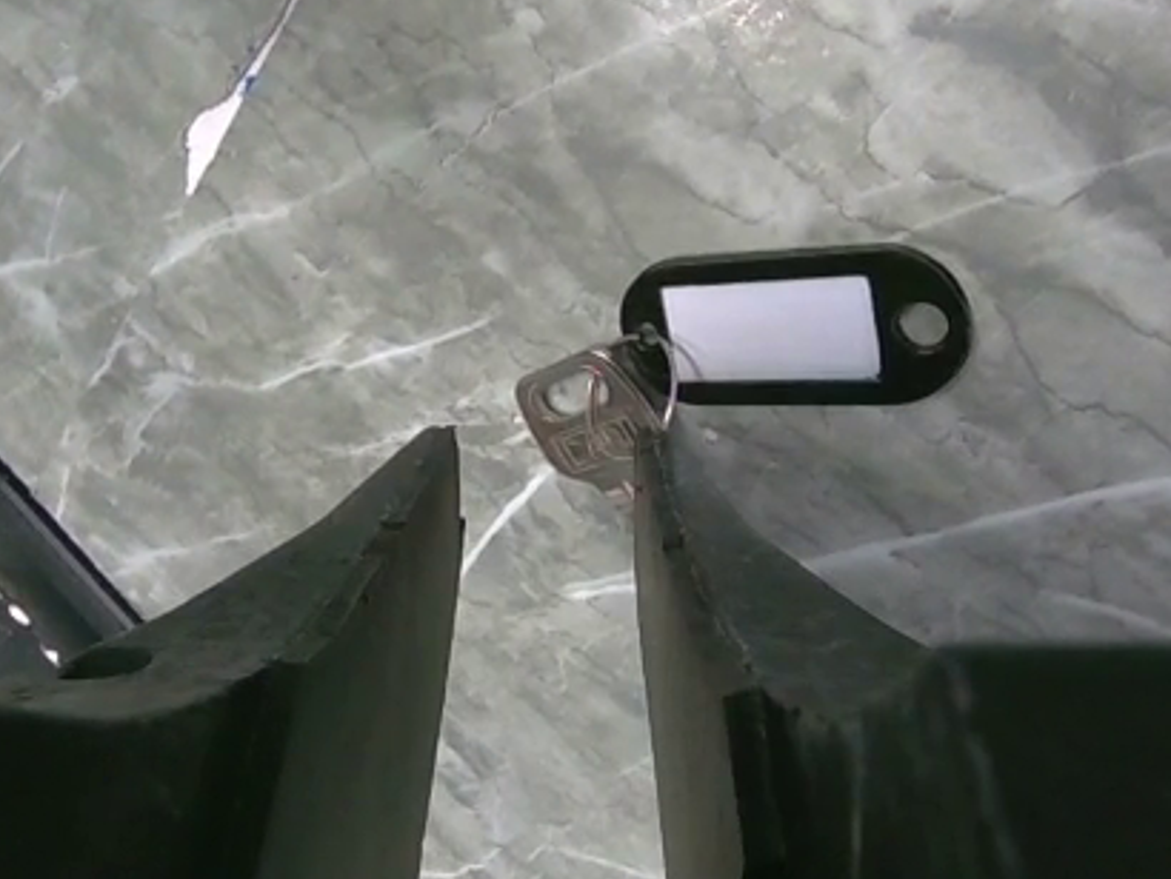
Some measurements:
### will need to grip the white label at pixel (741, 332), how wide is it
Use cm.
I'd put it at 1.4 cm.

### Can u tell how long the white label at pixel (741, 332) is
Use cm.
around 2.9 cm

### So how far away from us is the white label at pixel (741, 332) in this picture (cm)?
Estimated at 15.7 cm.

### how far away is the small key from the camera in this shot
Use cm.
Depth: 17.4 cm.

